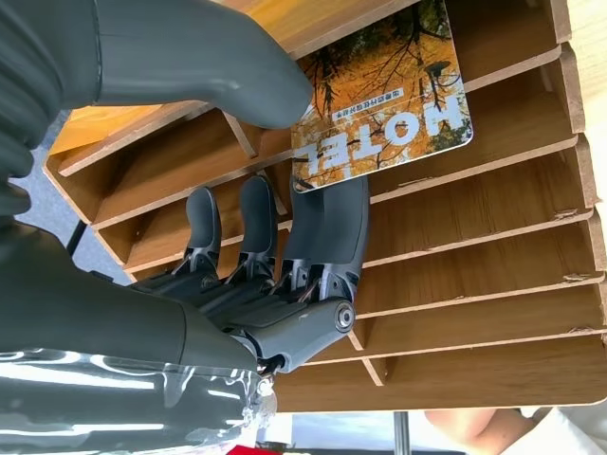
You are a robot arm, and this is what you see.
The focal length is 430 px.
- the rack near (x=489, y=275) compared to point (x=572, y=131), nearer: Point (x=572, y=131)
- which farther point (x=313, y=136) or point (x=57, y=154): Point (x=57, y=154)
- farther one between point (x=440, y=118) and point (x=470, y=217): Point (x=470, y=217)
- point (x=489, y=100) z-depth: 13 cm
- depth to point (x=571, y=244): 13 cm
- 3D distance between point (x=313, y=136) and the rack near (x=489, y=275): 8 cm
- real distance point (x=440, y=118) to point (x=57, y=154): 14 cm
